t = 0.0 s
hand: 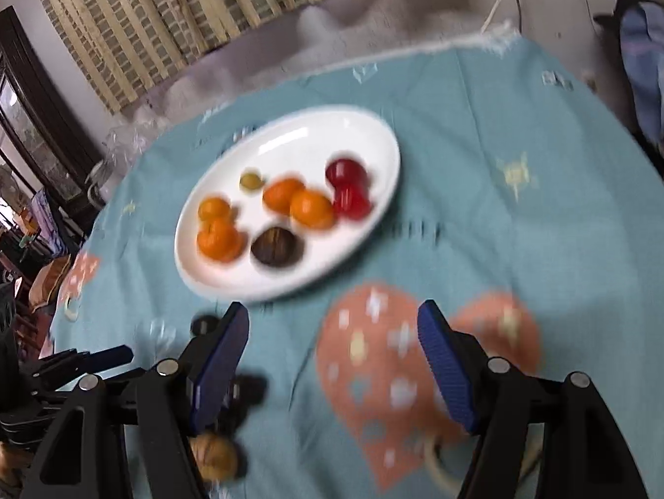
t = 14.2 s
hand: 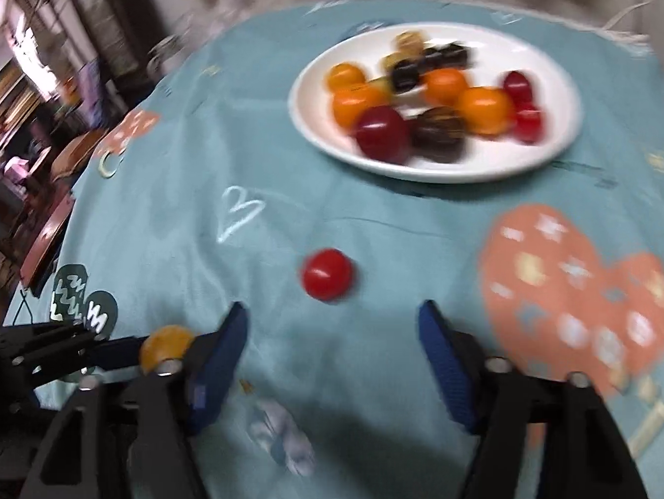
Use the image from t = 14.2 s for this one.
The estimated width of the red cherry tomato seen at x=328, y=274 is 0.03 m.
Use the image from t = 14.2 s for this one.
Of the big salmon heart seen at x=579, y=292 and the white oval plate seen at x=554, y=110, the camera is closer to the big salmon heart.
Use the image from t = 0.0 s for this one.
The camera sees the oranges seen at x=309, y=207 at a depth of 0.25 m.
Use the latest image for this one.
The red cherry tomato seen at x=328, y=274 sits 0.16 m from the camera.
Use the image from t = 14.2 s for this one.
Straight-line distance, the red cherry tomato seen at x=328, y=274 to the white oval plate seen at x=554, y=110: 0.22 m.
